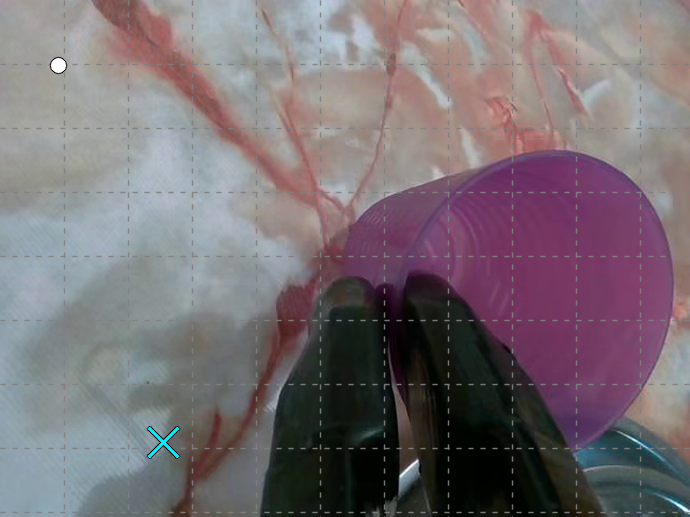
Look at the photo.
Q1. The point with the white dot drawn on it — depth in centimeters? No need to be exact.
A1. 15 cm

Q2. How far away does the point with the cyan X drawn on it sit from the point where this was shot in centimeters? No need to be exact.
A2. 14 cm

